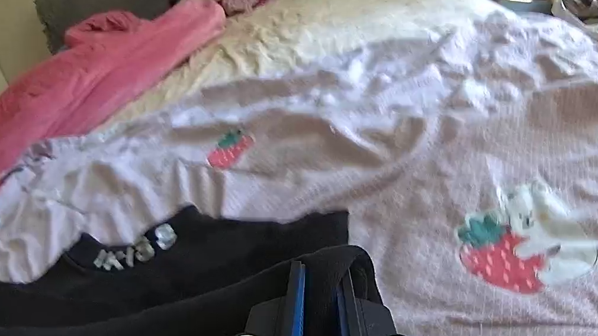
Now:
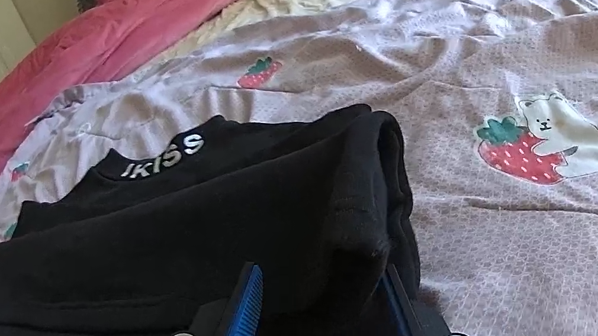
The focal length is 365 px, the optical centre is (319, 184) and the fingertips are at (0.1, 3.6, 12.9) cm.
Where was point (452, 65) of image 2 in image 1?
[431, 151]
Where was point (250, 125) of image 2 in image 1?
[223, 221]
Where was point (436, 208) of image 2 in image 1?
[417, 327]
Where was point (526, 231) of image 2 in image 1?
out of view
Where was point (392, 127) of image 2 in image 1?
[361, 263]
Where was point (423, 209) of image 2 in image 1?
[404, 329]
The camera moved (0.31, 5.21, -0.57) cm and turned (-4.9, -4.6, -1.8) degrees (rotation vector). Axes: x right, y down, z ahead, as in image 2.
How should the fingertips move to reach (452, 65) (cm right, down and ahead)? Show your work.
Same point in image 1: (431, 151)
Lens distortion: too large to triangulate
Depth by eye ≈ 28.2 cm
Right of the camera ≈ 11.2 cm
Down from the camera ≈ -10.0 cm
Offset = (right, down, depth) - fingertips = (11.2, -10.0, 28.2) - (0.1, 3.6, 12.9) = (11.1, -13.6, 15.3) cm
Between the fingers? no
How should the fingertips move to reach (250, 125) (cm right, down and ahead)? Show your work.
Same point in image 1: (223, 221)
Lens distortion: small
With the camera's turn undone = (223, 221) rotated by (4.9, 4.6, 1.8) degrees = (254, 187)
Parallax in y = 187 - 125 = 62 px
Pixels from centre = 187 - 184 = 3 px
Depth = (focal length · move down - pixels from centre · move ahead) / parallax = (365 · 5.21 - 3 · (-0.57)) / 62 = (1901.65 - (-1.71)) / 62 = 1903.36 / 62 = 30.7 cm
Right of the camera = (x - centre x) · depth / focal length = (250 - 319) · 30.7 / 365 = -5.8 cm
Down from the camera = (y - centre y) · depth / focal length = (125 - 184) · 30.7 / 365 = -5.0 cm
Offset = (right, down, depth) - fingertips = (-5.8, -5.0, 30.7) - (0.1, 3.6, 12.9) = (-5.9, -8.6, 17.8) cm
Between the fingers? no
